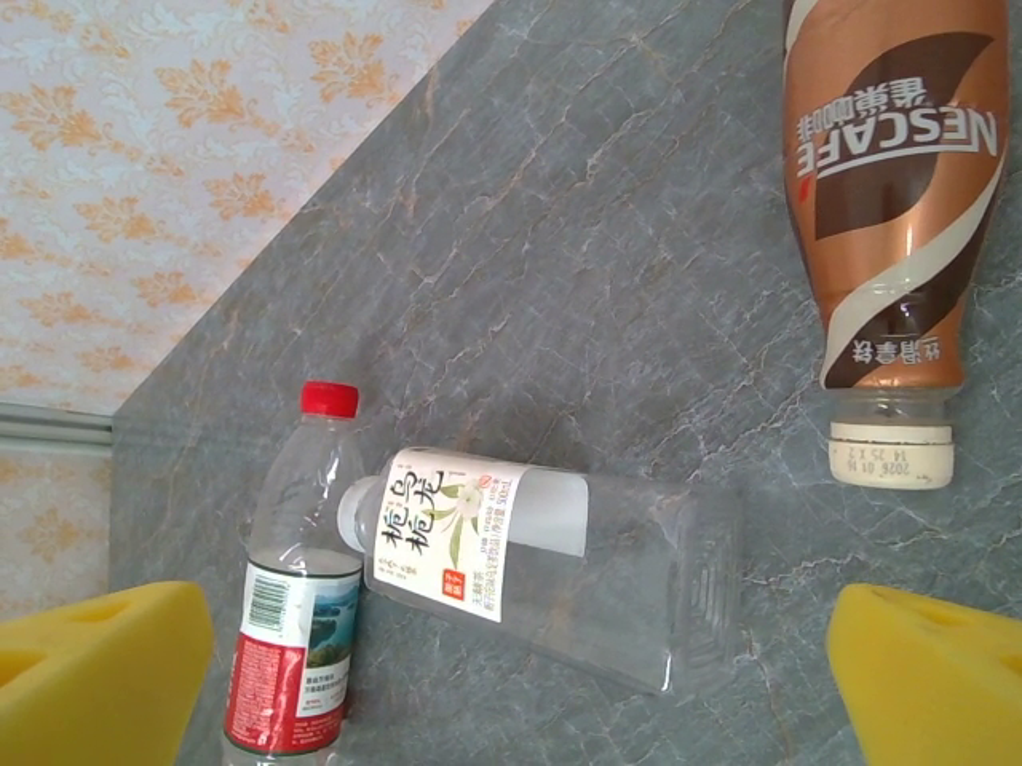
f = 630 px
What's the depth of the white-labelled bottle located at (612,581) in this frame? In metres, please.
Looks like 0.204 m.

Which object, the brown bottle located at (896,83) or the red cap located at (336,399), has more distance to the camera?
The red cap is deeper.

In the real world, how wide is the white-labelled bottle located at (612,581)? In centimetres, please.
Something like 6.3 cm.

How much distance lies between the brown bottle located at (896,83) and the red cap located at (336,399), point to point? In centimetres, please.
Close to 28.5 cm.

